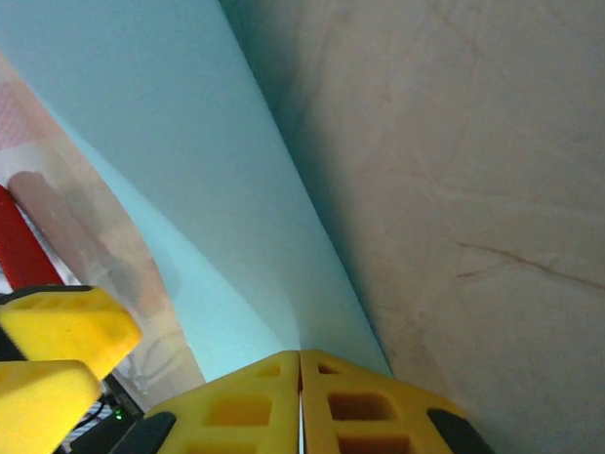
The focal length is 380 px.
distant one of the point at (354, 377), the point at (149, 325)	The point at (149, 325).
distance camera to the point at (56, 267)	37.6cm.
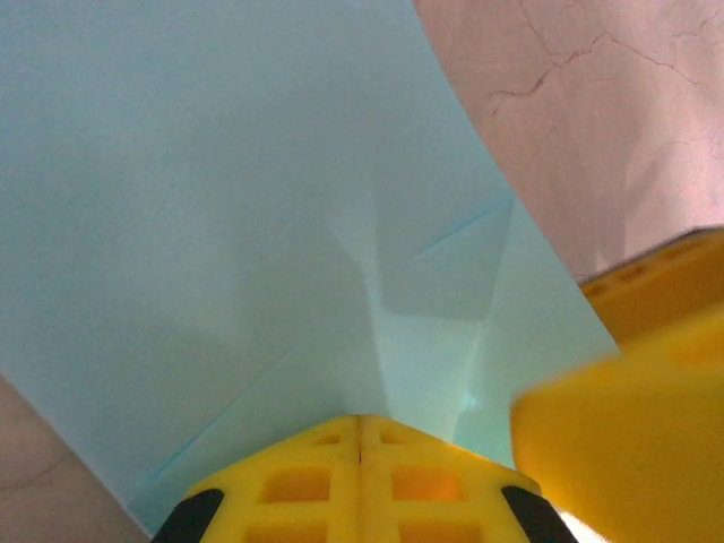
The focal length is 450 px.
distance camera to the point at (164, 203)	7.0cm.
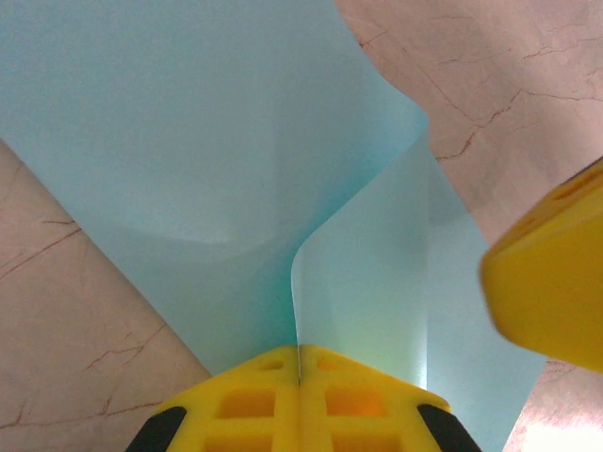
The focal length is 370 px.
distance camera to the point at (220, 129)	9.5cm.
